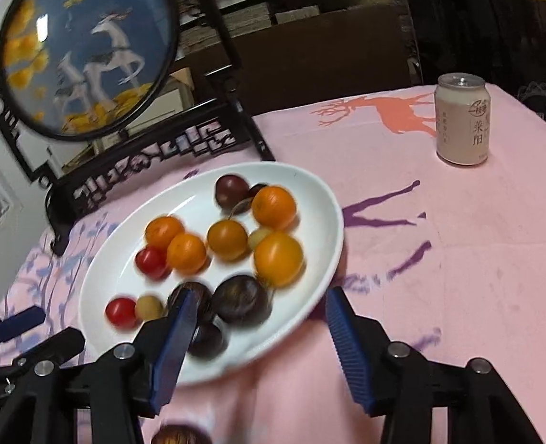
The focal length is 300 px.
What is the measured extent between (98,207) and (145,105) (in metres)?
0.202

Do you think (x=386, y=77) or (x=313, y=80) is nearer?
(x=386, y=77)

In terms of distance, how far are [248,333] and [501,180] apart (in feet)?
0.917

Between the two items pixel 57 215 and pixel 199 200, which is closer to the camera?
pixel 199 200

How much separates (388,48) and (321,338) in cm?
100.5

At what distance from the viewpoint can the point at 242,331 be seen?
196 millimetres

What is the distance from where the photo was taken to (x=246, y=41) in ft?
3.066

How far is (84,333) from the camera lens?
19.6 centimetres

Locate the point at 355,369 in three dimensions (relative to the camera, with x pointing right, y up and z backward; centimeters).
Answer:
(2.5, -4.5, -8.0)

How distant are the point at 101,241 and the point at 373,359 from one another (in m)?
0.391

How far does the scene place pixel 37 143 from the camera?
1.009m

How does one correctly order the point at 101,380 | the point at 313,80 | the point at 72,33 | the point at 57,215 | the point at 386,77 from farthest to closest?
the point at 313,80, the point at 386,77, the point at 57,215, the point at 72,33, the point at 101,380

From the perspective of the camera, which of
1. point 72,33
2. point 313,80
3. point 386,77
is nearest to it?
point 72,33

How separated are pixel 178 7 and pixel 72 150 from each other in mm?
1244

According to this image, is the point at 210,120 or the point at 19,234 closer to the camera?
the point at 210,120

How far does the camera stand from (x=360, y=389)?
71 millimetres

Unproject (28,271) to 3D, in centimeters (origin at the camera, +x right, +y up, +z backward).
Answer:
(-42.7, -8.9, -37.8)

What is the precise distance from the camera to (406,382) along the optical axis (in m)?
0.062

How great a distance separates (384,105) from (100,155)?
46.2 cm

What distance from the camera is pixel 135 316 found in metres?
0.219

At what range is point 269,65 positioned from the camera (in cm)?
97.6

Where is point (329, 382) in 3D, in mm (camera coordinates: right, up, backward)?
(35, -99, -161)

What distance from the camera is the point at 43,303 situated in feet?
1.006
